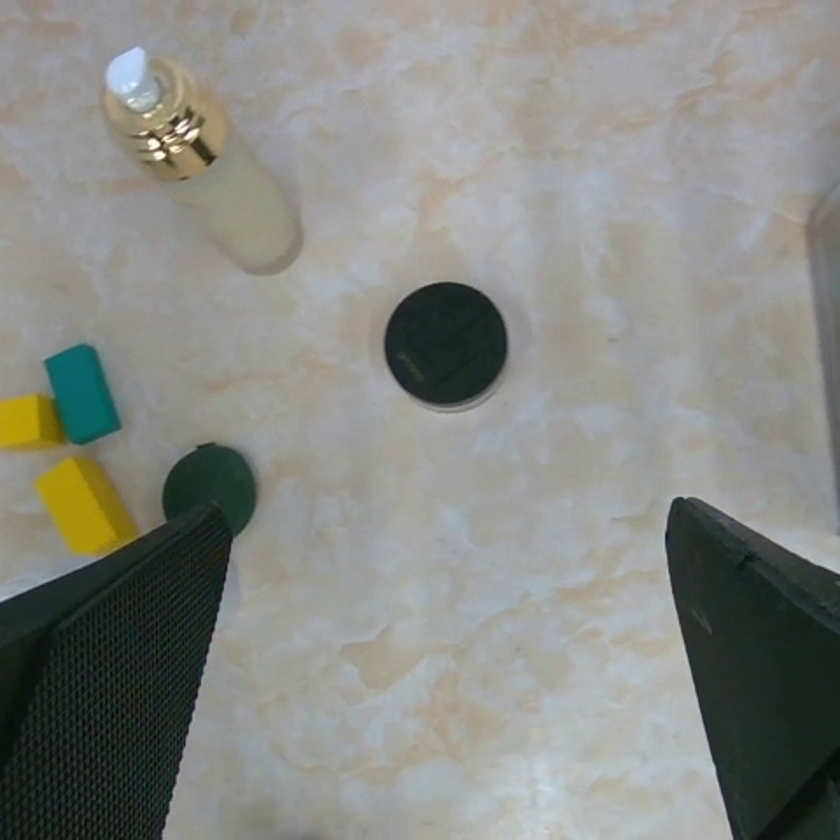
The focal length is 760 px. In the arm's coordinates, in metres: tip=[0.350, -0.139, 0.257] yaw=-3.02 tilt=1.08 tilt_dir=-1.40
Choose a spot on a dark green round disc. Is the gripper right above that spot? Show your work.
Dark green round disc: at (209, 480)
Where the gripper would land: (490, 556)
Error right in the picture ≈ -0.146 m
Error up in the picture ≈ 0.038 m
Picture right, in the arm's axes = (cos(yaw), sin(yaw)) = (cos(-3.02), sin(-3.02)) = (-0.993, -0.121)
Picture up, in the arm's axes = (-sin(yaw), cos(yaw)) = (0.121, -0.993)
Move = error right × picture right + error up × picture up = -0.146 × (-0.993, -0.121) + 0.038 × (0.121, -0.993) = (0.150, -0.020) m
Target = tip + move = (0.350, -0.139) + (0.150, -0.020) = (0.500, -0.159) m
Distance to move = √(0.150² + (-0.020)²) = 0.151 m
Lined up (within 0.02 m)? 0.151 ≥ 0.02, so no
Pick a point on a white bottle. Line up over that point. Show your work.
White bottle: at (174, 132)
Where the gripper would land: (490, 556)
Error right in the picture ≈ -0.116 m
Error up in the picture ≈ 0.156 m
Picture right, in the arm's axes = (cos(yaw), sin(yaw)) = (cos(-3.02), sin(-3.02)) = (-0.993, -0.121)
Picture up, in the arm's axes = (-sin(yaw), cos(yaw)) = (0.121, -0.993)
Move = error right × picture right + error up × picture up = -0.116 × (-0.993, -0.121) + 0.156 × (0.121, -0.993) = (0.134, -0.141) m
Target = tip + move = (0.350, -0.139) + (0.134, -0.141) = (0.484, -0.280) m
Distance to move = √(0.134² + (-0.141)²) = 0.195 m
Lined up to begin with (within 0.02 m)? 0.195 ≥ 0.02, so no
